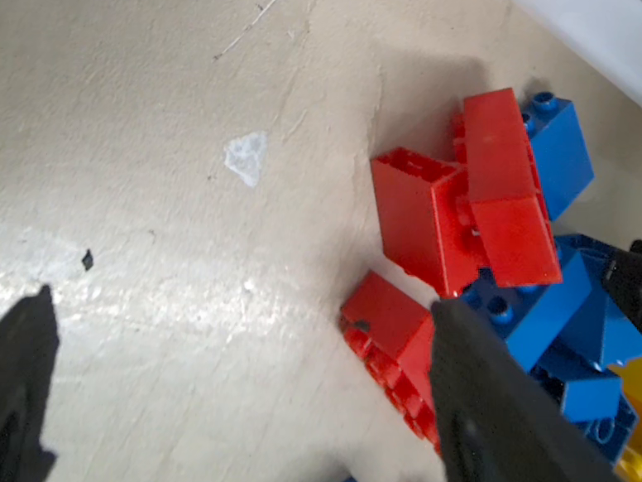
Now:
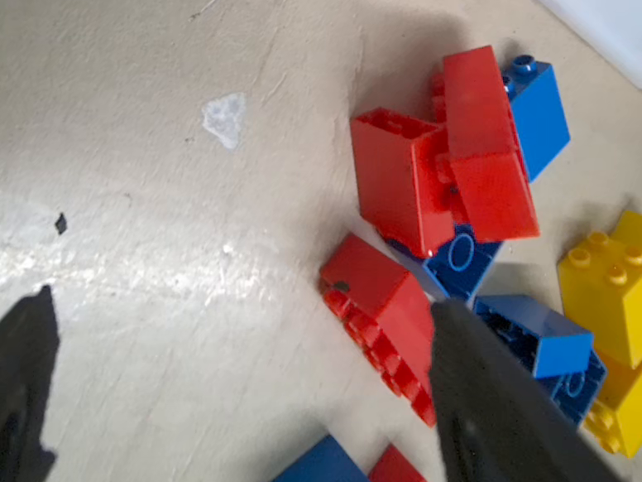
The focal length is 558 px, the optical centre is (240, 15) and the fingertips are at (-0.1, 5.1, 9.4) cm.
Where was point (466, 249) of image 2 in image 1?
[488, 293]
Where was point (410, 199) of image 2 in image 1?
[432, 240]
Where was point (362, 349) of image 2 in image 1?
[384, 389]
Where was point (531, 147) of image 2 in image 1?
[552, 185]
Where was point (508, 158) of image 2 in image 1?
[528, 202]
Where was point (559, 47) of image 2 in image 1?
[580, 84]
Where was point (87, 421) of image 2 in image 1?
[110, 457]
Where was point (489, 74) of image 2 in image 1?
[509, 116]
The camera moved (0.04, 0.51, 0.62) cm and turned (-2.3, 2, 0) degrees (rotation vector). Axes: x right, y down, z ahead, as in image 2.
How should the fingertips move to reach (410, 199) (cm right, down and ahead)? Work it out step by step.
Same point in image 1: (432, 240)
Lens distortion: small, but non-square pixels can throw off triangulation
Depth by eye: about 19.0 cm
Right of the camera: about 5.8 cm
Down from the camera: about 5.9 cm
Offset = (right, down, depth) - fingertips = (5.8, 5.9, 19.0) - (-0.1, 5.1, 9.4) = (5.9, 0.8, 9.6) cm
If I closed now, would that point be between the fingertips? no
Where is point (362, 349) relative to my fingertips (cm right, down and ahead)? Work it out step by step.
Same point in image 1: (384, 389)
Lens distortion: small
With the camera's turn undone = (384, 389) rotated by (2.3, -2, 0) degrees = (360, 355)
Parallax in y = 355 - 349 = 6 px, too small to triangulate
Depth by eye: about 20.6 cm
Right of the camera: about 4.6 cm
Down from the camera: about 11.6 cm
Offset = (right, down, depth) - fingertips = (4.6, 11.6, 20.6) - (-0.1, 5.1, 9.4) = (4.7, 6.5, 11.2) cm
If I closed now, would that point be between the fingertips? no
